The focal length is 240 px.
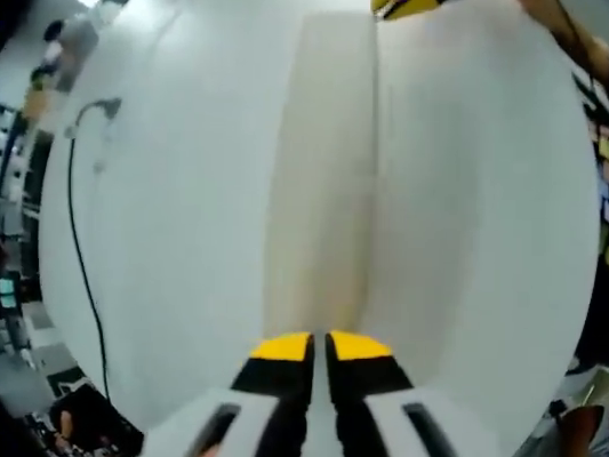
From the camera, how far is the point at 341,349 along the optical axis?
0.276 ft

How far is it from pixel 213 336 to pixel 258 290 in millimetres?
65

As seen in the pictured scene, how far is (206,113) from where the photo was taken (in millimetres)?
186

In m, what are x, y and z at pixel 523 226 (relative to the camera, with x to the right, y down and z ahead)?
(0.152, -0.001, 0.114)

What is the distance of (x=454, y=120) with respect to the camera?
0.430 ft

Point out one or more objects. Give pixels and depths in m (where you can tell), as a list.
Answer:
- long pale wooden strip [327, 185]
- black cable [75, 242]
- white table [178, 185]: 0.189 m

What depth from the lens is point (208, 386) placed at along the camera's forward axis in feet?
0.581

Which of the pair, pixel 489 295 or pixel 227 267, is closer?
pixel 489 295

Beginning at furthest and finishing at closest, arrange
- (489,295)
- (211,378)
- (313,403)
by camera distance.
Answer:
(211,378)
(313,403)
(489,295)

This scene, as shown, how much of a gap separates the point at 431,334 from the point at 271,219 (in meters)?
0.133

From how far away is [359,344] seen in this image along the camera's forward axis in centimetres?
8.7

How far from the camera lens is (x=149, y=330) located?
0.653 feet

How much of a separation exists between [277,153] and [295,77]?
0.065 m

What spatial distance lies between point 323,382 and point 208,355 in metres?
0.102

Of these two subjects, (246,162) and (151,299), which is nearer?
(246,162)

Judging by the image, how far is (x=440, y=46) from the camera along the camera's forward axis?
0.435ft

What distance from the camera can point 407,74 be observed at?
0.141m

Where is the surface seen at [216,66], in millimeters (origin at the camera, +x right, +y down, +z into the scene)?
(-92, -162, 190)
